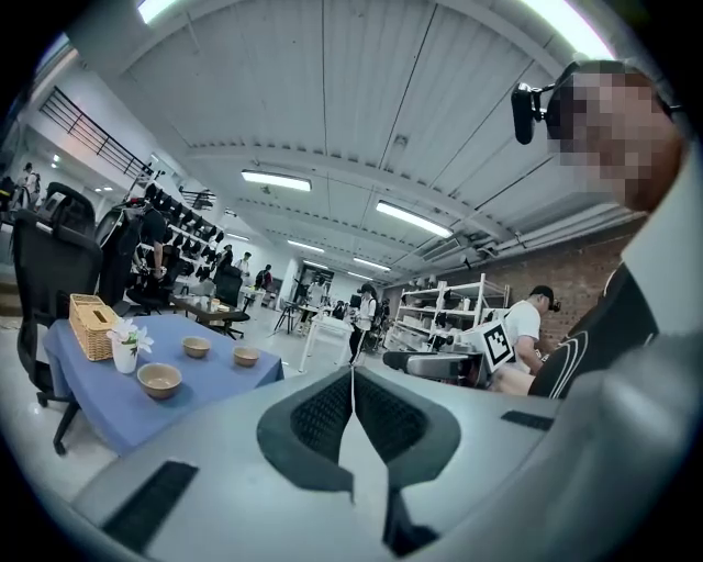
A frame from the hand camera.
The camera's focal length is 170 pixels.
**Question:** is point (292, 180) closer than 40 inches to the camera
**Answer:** No

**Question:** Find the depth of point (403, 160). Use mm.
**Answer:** That's 1669 millimeters.

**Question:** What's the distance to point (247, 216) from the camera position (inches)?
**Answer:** It's 160 inches away.

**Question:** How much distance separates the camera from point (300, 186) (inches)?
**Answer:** Point (300, 186) sits about 84 inches away.

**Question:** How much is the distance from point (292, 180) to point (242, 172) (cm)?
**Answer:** I get 90 centimeters.

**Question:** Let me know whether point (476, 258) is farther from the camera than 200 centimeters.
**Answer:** Yes

